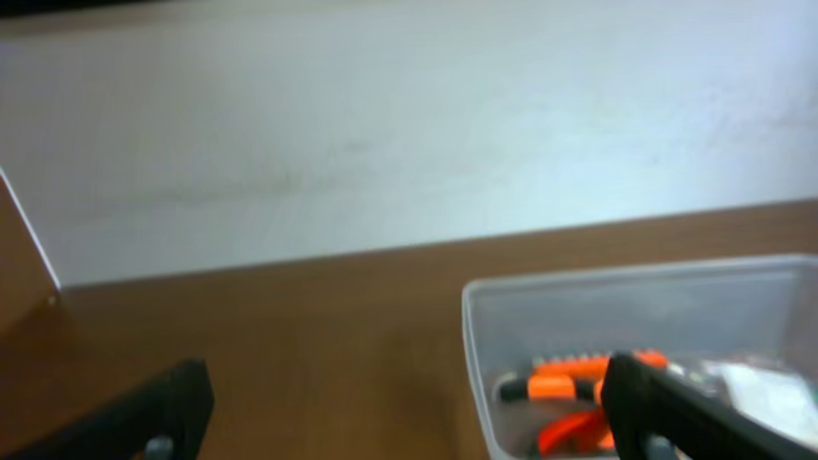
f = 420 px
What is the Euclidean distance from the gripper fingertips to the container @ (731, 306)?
Roughly 411 millimetres.
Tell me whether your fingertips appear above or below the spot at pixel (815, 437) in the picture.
Above.
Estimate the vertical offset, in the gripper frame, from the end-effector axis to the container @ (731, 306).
157 millimetres down.
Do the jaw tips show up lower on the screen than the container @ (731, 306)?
Yes.
